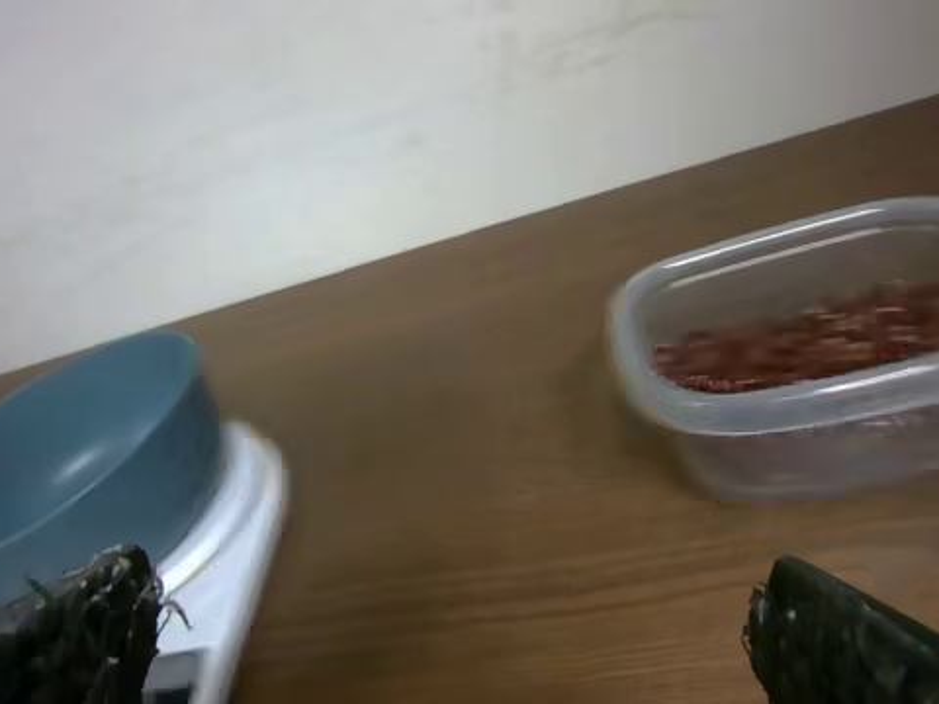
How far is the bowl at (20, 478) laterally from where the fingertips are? From here, 0.257 metres to the left.
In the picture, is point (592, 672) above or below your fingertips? In the picture, point (592, 672) is below the fingertips.
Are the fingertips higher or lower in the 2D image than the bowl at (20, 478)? The fingertips are lower in the 2D image.
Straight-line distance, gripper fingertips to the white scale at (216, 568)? About 0.258 metres from the white scale.
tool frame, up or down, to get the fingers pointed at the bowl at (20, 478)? To aim directly at the bowl at (20, 478), the end effector must shift, in its own frame, down.
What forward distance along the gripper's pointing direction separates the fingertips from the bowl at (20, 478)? Something like 0.225 metres.
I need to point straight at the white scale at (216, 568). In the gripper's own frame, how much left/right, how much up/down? The gripper should go 0.123 metres to the left and 0.155 metres down.
